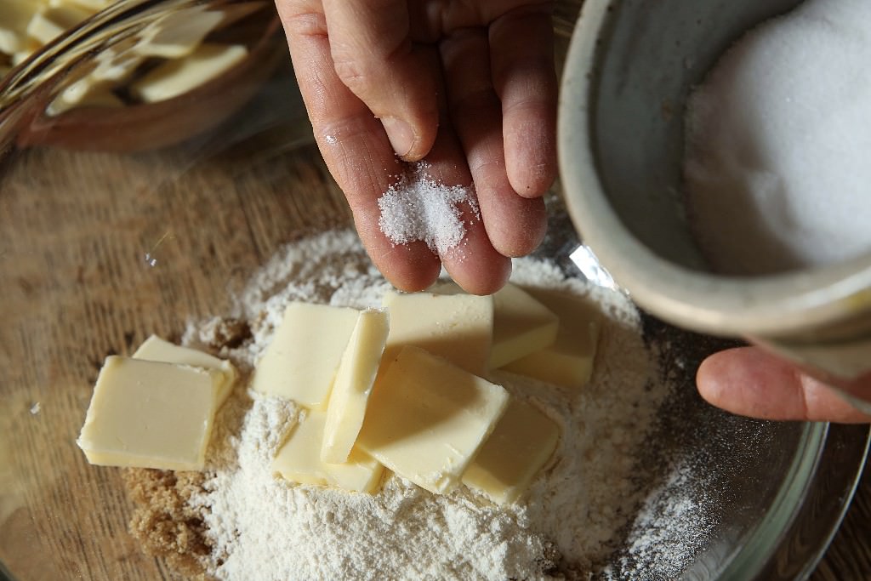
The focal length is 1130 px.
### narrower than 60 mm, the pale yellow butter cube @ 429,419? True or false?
true

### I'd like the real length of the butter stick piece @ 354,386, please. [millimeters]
42 mm

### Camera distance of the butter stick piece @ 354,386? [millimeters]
296 mm

